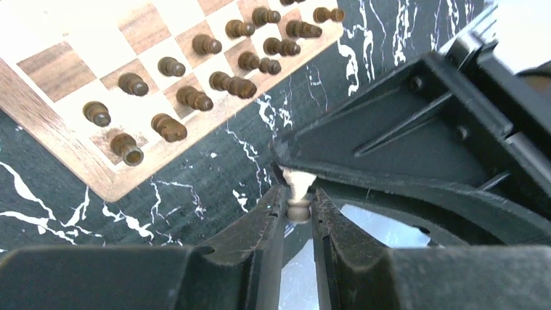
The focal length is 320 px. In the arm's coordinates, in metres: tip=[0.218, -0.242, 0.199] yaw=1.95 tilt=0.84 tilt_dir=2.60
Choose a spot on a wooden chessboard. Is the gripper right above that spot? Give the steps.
Wooden chessboard: at (93, 27)
Going straight down, the gripper lands at: (189, 127)
Offset right in the picture ≈ -0.042 m
Offset up in the picture ≈ 0.070 m
Picture right, in the arm's axes = (cos(yaw), sin(yaw)) = (cos(1.95), sin(1.95)) = (-0.370, 0.929)
Picture up, in the arm's axes = (-sin(yaw), cos(yaw)) = (-0.929, -0.370)
Move = offset right · picture right + offset up · picture up = -0.042 · (-0.370, 0.929) + 0.070 · (-0.929, -0.370) = (-0.049, -0.065) m
New position = tip + move = (0.218, -0.242) + (-0.049, -0.065) = (0.169, -0.307) m
Distance to move = √((-0.049)² + (-0.065)²) = 0.081 m
Lined up (within 0.02 m)? 0.081 ≥ 0.02, so no
